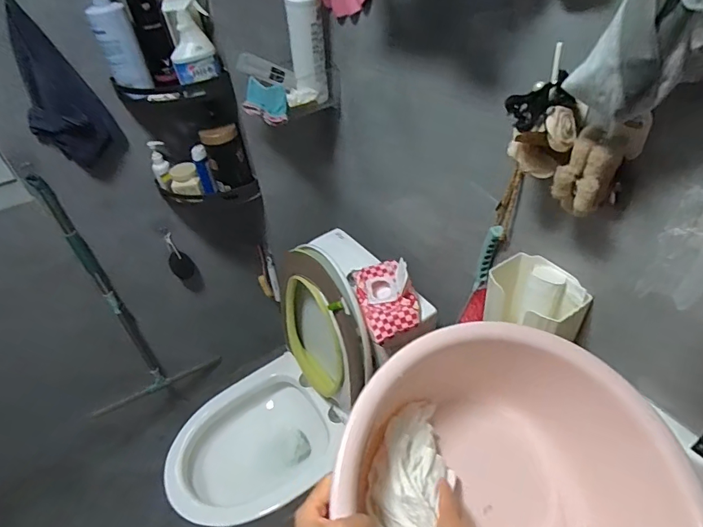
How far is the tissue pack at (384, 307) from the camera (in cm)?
90.0
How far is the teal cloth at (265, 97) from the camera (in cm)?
94.6
